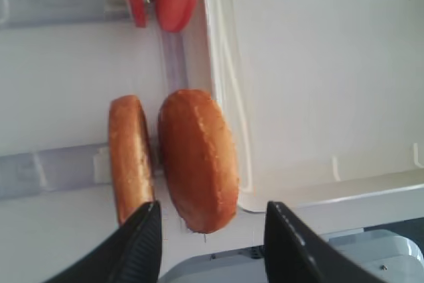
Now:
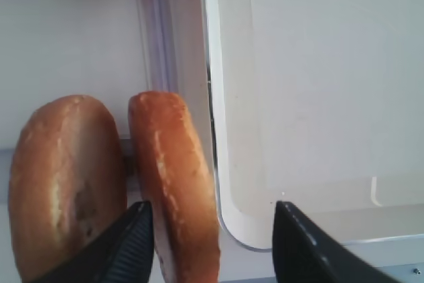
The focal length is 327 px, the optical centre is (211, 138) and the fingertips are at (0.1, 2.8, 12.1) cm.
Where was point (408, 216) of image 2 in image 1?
[360, 185]
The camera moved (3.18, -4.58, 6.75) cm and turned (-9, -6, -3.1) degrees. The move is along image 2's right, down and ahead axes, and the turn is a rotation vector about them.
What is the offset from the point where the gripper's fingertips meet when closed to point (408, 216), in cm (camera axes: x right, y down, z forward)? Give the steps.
In image 1: (360, 185)
Lens distortion: small
Without the rotation = (360, 185) rotated by (9, 6, 3.1) degrees = (400, 144)
Disparity in y = 144 − 216 = -72 px
Pixels from centre = 144 − 138 = 6 px
Depth = (focal length × move down − pixels from centre × move ahead) / disparity = (327 × (-4.58) − 6 × 6.75) / (-72) = (-1497.66 − 40.5) / (-72) = -1538.16 / (-72) = 21.4 cm
Right of the camera ≈ 12.7 cm
Down from the camera ≈ 5.1 cm
Offset = (right, down, depth) − fingertips = (12.7, 5.1, 21.4) − (0.1, 2.8, 12.1) = (12.6, 2.3, 9.3) cm
If I closed now, would that point be between the fingertips? no
